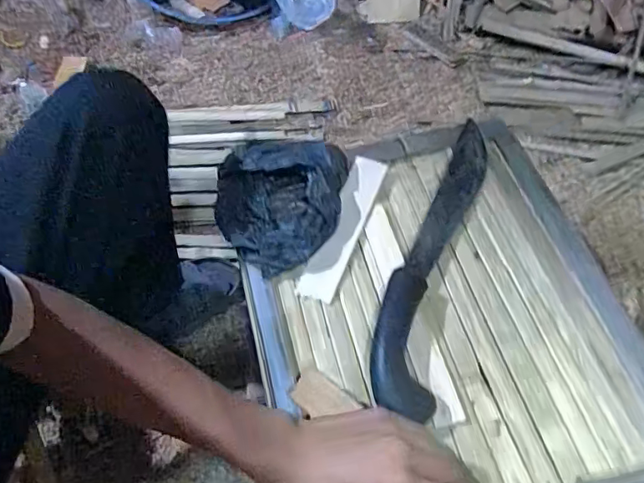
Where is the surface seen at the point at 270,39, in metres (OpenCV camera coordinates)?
(-0.132, -0.512, 1.307)

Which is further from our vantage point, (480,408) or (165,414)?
(480,408)

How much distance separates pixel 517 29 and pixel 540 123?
316 millimetres

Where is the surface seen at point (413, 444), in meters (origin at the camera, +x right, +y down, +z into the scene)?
(0.062, 0.139, 0.361)

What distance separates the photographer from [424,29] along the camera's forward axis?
1.34m

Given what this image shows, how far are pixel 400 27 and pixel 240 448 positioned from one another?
4.008 ft

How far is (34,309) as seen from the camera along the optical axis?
1.186 ft

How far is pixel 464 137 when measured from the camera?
63.0 cm

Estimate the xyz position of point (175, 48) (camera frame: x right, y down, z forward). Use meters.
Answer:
(-0.368, -0.484, 1.277)

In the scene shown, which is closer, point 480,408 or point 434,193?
point 480,408

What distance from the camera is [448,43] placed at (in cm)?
129.9

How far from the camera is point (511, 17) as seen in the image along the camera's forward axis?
131.1cm

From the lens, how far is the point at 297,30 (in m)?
1.32

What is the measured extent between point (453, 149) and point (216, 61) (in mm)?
821

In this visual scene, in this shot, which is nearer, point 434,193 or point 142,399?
point 142,399

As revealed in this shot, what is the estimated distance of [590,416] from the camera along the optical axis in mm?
467

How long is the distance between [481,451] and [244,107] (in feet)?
2.85

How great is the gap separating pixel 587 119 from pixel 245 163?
34.97 inches

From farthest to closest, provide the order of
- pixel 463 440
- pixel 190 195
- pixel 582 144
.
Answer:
pixel 582 144 → pixel 190 195 → pixel 463 440

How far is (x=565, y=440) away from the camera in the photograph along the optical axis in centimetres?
45.8

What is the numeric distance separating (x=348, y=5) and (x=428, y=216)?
1.04 meters

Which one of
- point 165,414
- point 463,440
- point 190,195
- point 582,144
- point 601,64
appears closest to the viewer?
point 165,414

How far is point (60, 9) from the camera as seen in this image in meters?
1.31
